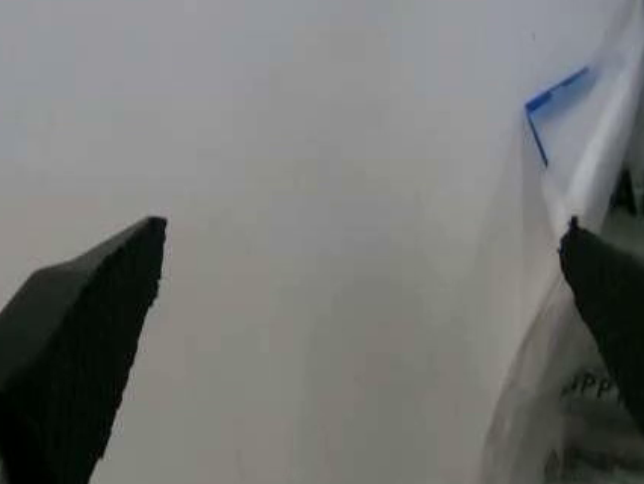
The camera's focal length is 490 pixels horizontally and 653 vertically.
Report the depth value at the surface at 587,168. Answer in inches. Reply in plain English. Along the camera's viewing axis, the surface at 587,168 is 14.7 inches out.
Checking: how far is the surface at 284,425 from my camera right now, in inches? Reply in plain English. From where the picture was taken, the surface at 284,425 is about 21.1 inches away.
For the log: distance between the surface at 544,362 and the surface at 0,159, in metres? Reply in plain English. The surface at 544,362 and the surface at 0,159 are 0.558 metres apart.
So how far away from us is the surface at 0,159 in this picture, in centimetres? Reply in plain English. The depth of the surface at 0,159 is 51.8 centimetres.
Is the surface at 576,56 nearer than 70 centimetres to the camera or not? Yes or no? Yes
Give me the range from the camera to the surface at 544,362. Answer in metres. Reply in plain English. The distance between the lens and the surface at 544,362 is 0.416 metres.
